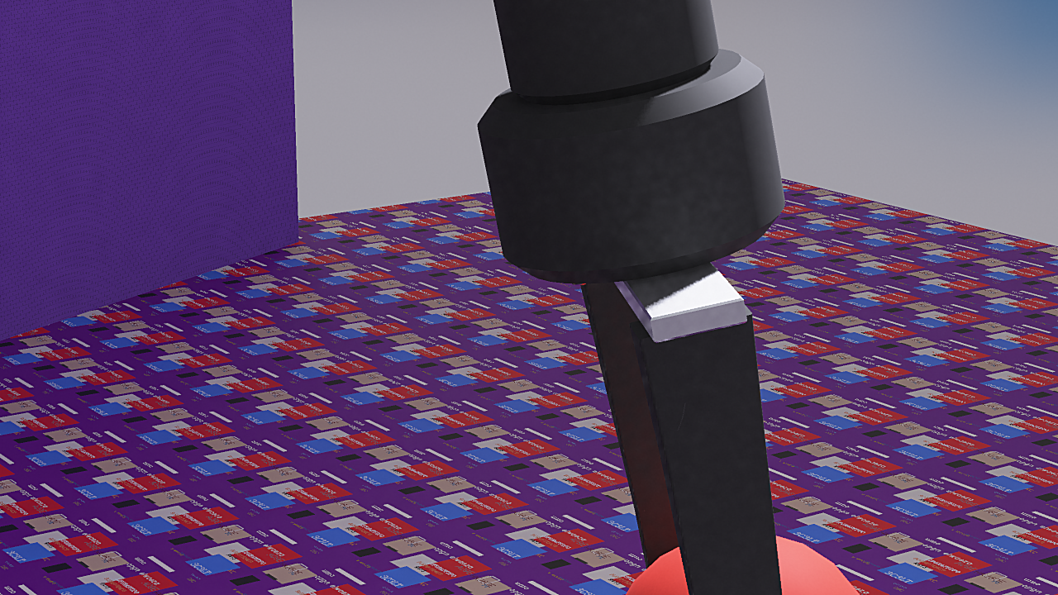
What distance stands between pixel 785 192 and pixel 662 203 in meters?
6.029

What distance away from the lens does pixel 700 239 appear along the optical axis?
0.548m

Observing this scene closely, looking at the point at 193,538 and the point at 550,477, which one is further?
the point at 550,477

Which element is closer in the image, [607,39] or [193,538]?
[607,39]

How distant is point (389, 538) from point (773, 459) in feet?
2.577

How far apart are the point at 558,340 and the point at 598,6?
14.683 feet

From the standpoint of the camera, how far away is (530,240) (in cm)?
55.9

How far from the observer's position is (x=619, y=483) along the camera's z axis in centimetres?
408.3

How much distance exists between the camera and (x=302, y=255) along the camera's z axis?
5795 millimetres

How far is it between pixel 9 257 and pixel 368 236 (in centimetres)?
121.0

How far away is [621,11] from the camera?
0.541 meters

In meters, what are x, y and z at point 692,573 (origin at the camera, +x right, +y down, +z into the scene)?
(0.039, 0.066, 0.552)

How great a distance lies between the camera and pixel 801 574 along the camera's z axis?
1.955 feet

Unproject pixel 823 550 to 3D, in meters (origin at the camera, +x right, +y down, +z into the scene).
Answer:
(0.476, 0.409, 3.755)

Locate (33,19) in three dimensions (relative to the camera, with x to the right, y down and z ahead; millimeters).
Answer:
(-1065, -598, 4996)

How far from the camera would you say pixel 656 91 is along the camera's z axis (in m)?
0.549

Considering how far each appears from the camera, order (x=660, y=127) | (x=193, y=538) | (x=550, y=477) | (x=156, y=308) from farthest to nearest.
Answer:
(x=156, y=308), (x=550, y=477), (x=193, y=538), (x=660, y=127)

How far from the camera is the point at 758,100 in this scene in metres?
0.558

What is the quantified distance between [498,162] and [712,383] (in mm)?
77

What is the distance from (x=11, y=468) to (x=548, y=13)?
3.771m

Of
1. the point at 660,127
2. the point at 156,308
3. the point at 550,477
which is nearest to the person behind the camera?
the point at 660,127

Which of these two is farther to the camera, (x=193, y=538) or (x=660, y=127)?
(x=193, y=538)

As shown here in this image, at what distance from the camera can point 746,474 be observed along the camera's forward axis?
0.544 metres
